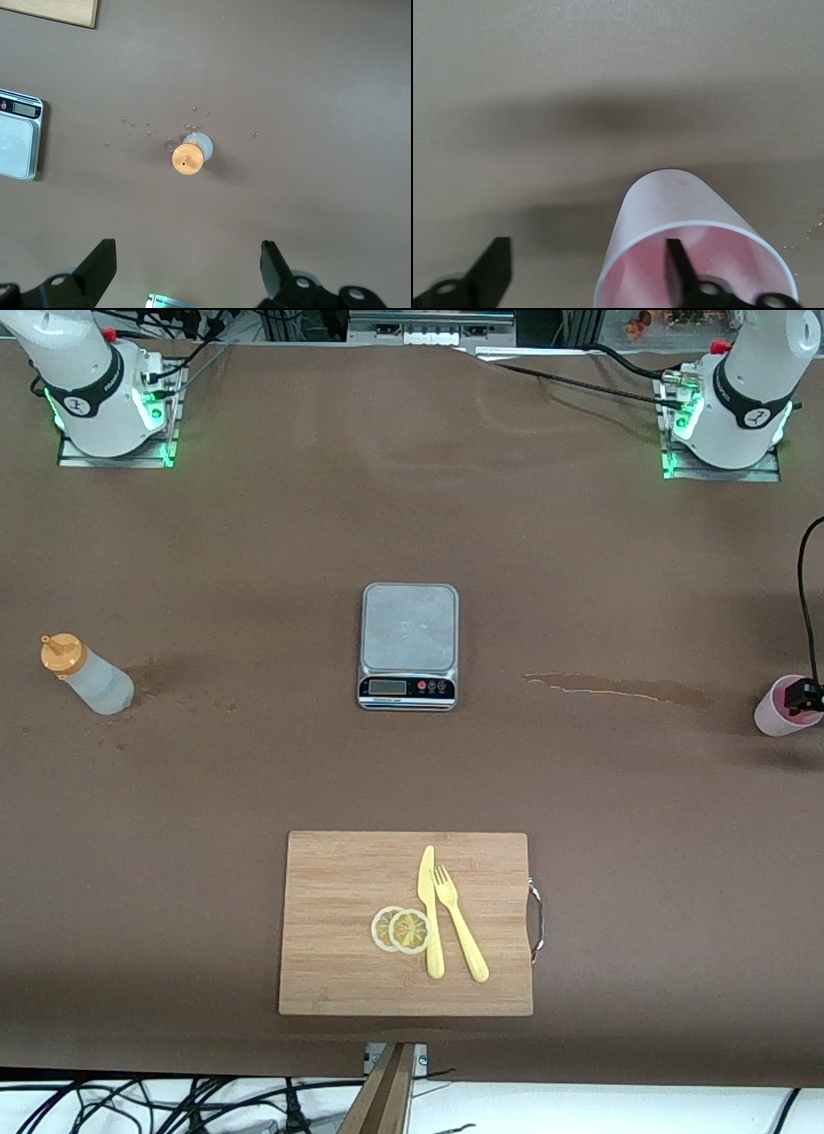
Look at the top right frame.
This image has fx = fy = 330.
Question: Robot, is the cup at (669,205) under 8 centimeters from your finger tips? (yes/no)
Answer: yes

